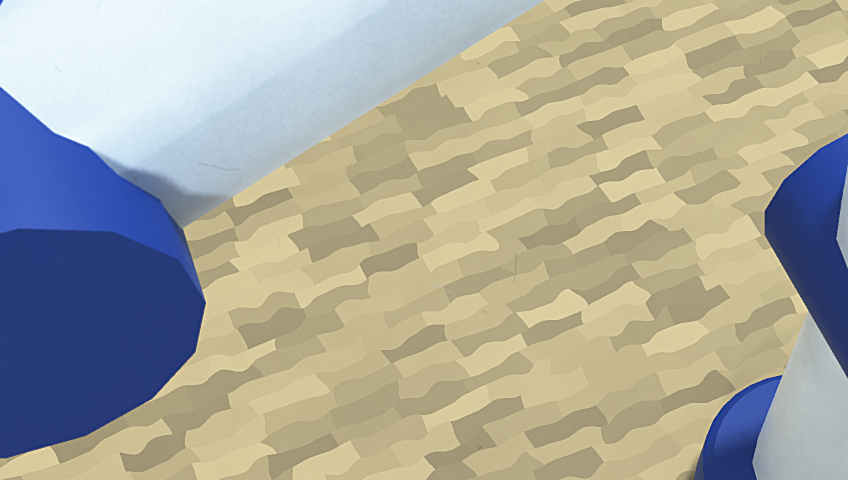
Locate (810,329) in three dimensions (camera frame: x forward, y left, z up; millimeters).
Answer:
(573, -144, -33)

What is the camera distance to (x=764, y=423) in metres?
0.658

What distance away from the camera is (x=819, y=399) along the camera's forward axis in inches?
22.89

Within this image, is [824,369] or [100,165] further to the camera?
[824,369]

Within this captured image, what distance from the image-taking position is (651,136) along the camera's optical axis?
32.17 inches

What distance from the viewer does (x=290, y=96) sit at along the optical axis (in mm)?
294

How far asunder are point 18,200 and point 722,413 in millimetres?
464

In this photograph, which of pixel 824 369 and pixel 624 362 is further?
pixel 624 362

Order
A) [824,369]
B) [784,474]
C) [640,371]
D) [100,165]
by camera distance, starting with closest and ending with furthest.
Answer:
[100,165] < [824,369] < [784,474] < [640,371]

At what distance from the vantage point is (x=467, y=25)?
11.74 inches

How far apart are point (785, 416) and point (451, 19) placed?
14.39 inches

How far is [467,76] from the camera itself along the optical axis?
0.840 m

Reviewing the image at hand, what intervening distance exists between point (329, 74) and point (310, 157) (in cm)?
51.4

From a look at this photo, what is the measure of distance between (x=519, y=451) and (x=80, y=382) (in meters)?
0.415

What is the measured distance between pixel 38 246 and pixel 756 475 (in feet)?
1.480

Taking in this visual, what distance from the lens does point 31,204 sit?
275 millimetres

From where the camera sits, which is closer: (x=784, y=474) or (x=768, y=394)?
(x=784, y=474)

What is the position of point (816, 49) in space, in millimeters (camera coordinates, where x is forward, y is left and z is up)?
(855, -217, 106)

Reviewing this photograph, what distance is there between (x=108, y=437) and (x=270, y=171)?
42.6 cm

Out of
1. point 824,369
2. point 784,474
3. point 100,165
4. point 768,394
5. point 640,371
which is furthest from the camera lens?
point 640,371

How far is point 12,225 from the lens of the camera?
0.270m

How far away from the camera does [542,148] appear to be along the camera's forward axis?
811mm

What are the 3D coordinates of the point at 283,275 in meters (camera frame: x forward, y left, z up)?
(0.762, 0.069, -0.018)
